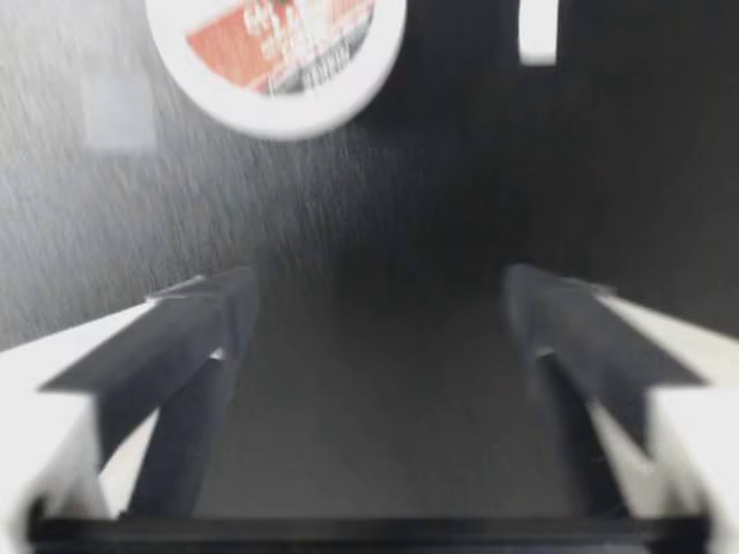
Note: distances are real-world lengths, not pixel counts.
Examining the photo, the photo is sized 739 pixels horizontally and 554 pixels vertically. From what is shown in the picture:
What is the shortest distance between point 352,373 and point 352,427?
17 mm

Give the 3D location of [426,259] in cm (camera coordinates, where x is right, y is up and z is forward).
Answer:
(1.6, 0.7, 19.3)

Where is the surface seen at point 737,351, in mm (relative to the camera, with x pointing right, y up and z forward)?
(39, -7, 77)

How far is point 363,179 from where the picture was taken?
0.615 feet

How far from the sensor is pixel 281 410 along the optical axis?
0.21 m

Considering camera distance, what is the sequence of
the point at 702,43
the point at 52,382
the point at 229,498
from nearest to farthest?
the point at 52,382
the point at 702,43
the point at 229,498

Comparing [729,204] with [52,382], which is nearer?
[52,382]

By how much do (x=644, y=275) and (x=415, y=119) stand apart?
0.07 metres

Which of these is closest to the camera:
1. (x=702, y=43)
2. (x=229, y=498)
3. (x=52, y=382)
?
(x=52, y=382)

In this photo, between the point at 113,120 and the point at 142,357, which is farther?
the point at 113,120

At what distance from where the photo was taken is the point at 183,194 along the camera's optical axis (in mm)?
192

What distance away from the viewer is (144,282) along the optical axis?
0.20m

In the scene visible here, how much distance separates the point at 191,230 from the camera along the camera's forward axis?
0.640ft

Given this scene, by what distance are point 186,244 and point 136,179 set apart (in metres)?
0.02

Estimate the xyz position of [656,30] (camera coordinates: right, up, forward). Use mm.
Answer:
(68, 61, 173)

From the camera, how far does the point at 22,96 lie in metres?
0.19

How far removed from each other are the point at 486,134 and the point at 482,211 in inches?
0.77

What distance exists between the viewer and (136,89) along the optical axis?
0.609ft

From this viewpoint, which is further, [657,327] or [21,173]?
[21,173]

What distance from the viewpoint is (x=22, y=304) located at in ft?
0.67

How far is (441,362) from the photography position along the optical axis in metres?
0.20

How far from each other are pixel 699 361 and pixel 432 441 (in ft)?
0.45
